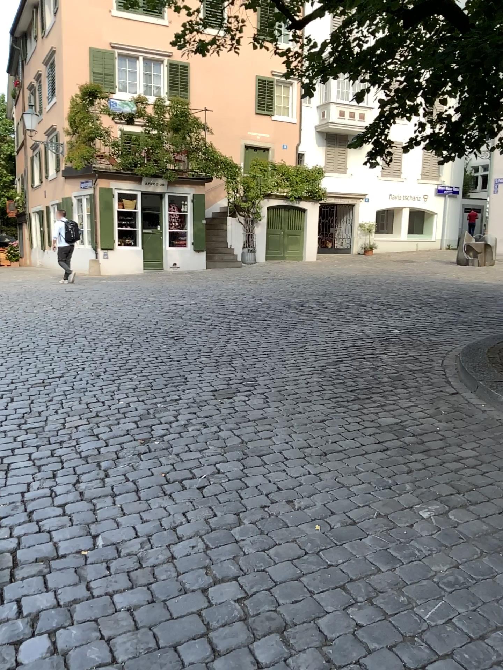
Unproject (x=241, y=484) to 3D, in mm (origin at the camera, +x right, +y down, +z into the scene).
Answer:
(-65, 847, 3115)

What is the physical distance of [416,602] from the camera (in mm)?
2146

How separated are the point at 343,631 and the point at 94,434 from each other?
2.39 metres

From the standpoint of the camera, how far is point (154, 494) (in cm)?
301

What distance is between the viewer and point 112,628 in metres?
2.02

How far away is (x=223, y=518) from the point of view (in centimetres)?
276

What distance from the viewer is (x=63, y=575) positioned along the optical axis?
233cm

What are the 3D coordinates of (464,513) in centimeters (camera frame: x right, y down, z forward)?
(106, 90, 279)

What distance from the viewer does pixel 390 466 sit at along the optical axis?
335 centimetres

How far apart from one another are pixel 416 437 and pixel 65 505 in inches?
90.3

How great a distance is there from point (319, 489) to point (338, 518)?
31 cm

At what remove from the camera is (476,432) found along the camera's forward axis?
391 cm

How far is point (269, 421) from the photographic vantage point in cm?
409

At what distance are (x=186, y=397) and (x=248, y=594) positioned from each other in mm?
2520

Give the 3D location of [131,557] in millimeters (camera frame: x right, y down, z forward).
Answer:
(-537, 992, 2455)

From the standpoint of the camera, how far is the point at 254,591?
221 cm
